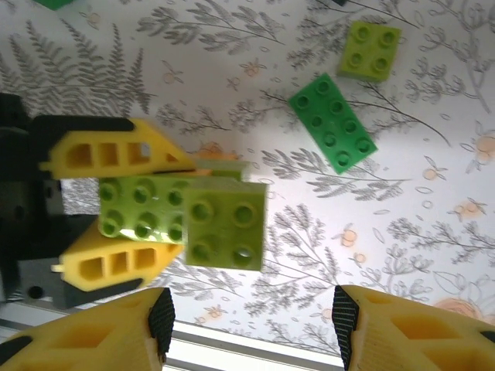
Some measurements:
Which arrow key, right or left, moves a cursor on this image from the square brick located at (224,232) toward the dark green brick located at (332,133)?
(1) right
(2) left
1
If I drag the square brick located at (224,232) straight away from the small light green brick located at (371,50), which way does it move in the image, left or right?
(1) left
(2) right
1
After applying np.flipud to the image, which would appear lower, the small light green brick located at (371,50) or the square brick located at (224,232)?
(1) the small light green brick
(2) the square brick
1
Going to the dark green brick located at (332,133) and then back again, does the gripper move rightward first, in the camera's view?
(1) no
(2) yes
2
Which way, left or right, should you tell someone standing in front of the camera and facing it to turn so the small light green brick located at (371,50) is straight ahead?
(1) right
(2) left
2
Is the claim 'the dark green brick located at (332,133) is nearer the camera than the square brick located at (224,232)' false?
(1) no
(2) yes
2
